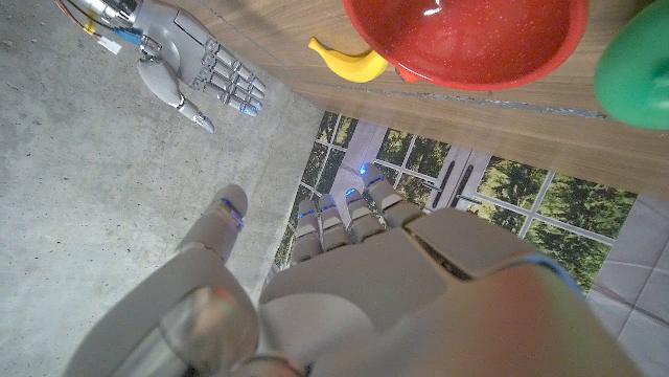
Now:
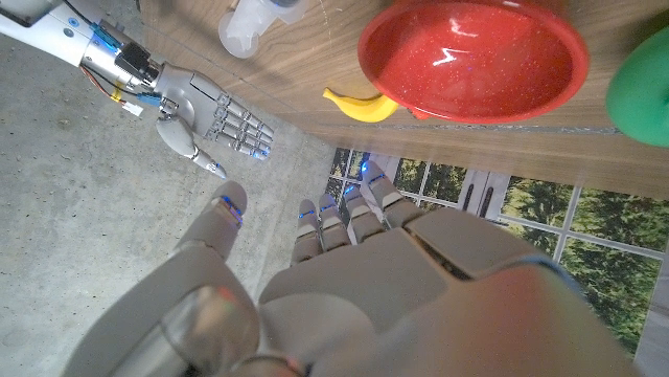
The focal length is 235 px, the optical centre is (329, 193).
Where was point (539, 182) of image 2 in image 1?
[517, 164]
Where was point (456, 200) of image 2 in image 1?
[436, 175]
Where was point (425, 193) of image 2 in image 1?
[408, 166]
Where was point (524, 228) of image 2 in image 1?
[495, 208]
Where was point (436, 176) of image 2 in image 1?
[420, 150]
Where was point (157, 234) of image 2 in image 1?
[126, 183]
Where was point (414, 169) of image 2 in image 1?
[400, 140]
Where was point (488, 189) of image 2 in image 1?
[468, 167]
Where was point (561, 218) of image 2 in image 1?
[531, 200]
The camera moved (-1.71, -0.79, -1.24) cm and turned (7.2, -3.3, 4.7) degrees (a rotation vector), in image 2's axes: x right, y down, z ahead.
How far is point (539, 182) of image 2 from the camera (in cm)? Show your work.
Match in image 1: (517, 164)
Lens distortion: small
With the camera's turn undone = (517, 164) rotated by (-7.2, 3.3, -4.7) degrees = (536, 177)
Shift in y = 177 - 182 = -5 px, too small to triangulate
Depth: about 51.5 cm
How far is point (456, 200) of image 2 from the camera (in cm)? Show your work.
Match in image 1: (436, 175)
Lens distortion: small
With the camera's turn undone = (436, 175) rotated by (-7.2, 3.3, -4.7) degrees = (452, 195)
Shift in y = 195 - 200 = -5 px, too small to triangulate
Depth: about 64.0 cm
